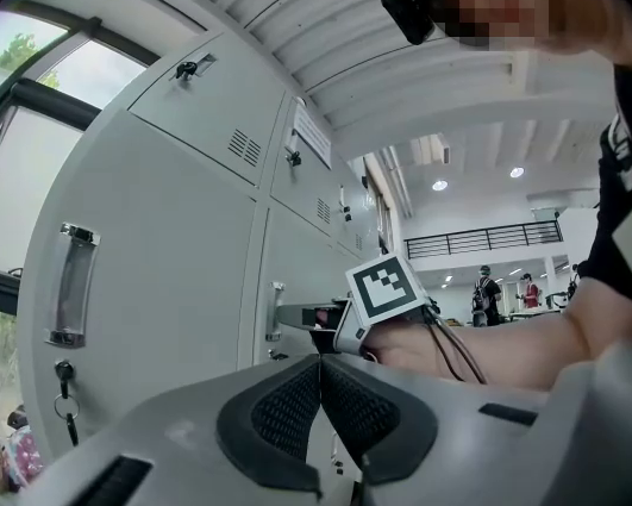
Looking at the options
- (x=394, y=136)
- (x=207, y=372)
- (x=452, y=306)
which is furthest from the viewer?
(x=452, y=306)

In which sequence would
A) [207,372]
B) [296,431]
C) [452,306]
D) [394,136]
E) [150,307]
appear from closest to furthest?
1. [296,431]
2. [150,307]
3. [207,372]
4. [394,136]
5. [452,306]

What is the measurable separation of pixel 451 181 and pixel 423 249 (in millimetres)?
2444

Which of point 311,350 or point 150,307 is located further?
point 311,350

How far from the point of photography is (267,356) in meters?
0.28

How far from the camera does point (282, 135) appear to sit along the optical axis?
42.6cm

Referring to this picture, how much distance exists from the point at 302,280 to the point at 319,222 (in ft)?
0.62

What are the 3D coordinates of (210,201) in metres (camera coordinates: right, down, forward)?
(-0.157, -0.079, 0.243)

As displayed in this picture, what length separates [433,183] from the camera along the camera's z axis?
16.282 feet

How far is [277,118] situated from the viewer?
417 mm

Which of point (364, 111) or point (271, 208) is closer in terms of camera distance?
point (271, 208)

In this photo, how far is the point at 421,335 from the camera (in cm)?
16.6

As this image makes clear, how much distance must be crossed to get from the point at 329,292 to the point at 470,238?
6.42 meters

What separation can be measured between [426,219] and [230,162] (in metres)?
6.56

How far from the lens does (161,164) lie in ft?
0.60

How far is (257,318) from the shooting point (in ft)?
0.94

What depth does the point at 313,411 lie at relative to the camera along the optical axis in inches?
3.29

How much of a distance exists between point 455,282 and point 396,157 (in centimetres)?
449.6

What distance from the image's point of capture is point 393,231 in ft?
18.38

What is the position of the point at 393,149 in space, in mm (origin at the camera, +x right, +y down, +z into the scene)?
(1916, -2612, 4016)

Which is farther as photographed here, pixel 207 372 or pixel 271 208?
pixel 271 208

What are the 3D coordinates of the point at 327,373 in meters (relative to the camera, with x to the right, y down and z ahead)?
(0.007, 0.069, 0.090)

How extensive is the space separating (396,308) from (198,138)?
0.37 m
